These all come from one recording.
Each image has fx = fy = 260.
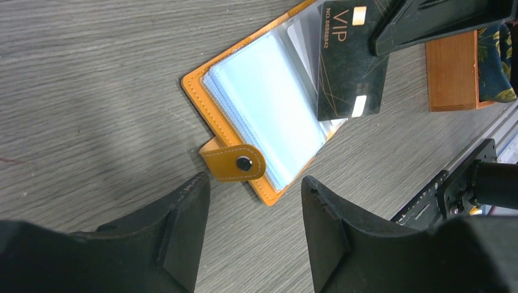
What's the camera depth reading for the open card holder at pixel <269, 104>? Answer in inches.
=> 7.0 inches
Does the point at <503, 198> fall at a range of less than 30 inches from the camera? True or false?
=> true
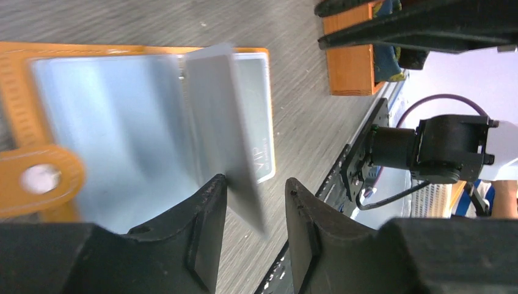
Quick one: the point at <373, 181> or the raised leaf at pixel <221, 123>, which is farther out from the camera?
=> the point at <373, 181>
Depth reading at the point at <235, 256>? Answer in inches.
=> 8.4 inches
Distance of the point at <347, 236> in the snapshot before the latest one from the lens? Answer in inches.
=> 2.9 inches
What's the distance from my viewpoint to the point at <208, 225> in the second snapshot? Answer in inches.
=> 3.8 inches
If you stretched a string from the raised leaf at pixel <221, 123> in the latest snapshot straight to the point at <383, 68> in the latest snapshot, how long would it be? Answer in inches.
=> 8.5 inches
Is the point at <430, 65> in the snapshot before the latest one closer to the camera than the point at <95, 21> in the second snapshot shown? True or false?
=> false
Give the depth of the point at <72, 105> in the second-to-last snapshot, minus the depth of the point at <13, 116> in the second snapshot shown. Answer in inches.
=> 1.2 inches
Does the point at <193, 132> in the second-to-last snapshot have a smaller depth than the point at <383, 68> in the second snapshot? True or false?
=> true
